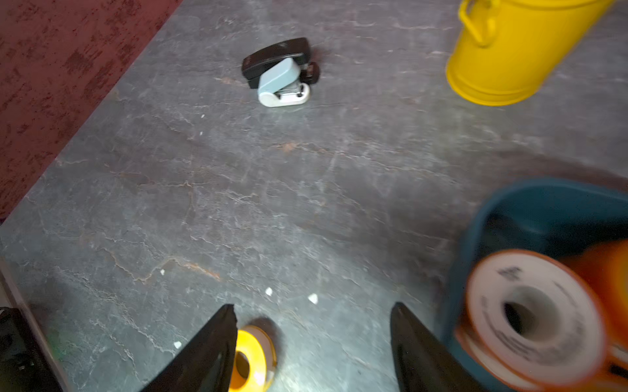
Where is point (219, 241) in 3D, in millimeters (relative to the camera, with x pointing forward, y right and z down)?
(264, -108, 55)

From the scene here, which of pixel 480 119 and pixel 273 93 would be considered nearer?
pixel 480 119

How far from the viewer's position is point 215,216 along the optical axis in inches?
10.88

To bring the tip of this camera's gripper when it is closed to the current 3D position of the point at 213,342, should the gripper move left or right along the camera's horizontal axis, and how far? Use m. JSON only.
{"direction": "left", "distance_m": 0.034}

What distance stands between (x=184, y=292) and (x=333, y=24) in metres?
0.393

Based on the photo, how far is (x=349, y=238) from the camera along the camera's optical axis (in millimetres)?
230

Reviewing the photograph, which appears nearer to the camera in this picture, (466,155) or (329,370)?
(329,370)

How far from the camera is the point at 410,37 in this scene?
0.942 feet

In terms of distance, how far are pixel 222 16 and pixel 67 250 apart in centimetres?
43.0

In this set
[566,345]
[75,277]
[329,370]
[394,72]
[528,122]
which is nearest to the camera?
[566,345]

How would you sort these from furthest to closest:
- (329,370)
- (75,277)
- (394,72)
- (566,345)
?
(75,277), (394,72), (329,370), (566,345)

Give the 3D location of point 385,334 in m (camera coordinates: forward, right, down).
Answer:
(0.197, 0.068, 0.119)

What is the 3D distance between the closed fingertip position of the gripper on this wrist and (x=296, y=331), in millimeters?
143

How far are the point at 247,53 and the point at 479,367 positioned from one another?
0.448 m

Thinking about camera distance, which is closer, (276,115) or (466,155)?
(466,155)

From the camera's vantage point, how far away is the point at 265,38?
0.355 metres

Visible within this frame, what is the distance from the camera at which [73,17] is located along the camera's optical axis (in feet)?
1.246

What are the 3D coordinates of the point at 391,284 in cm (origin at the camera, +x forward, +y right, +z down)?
(20.8, 7.7, 8.1)

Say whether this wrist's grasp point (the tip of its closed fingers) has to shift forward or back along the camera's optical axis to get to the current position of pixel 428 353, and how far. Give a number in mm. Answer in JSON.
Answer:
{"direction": "back", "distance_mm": 28}

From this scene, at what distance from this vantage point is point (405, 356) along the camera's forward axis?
0.267 feet

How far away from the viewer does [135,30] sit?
0.454m

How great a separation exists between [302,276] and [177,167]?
9.18 inches

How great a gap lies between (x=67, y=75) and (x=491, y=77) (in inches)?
25.72

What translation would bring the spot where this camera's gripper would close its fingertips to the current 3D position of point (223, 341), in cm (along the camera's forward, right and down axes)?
(-1.2, -3.3, 0.2)

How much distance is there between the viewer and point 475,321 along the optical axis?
0.142 meters

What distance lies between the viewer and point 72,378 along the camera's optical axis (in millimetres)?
257

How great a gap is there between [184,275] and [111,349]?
0.114 metres
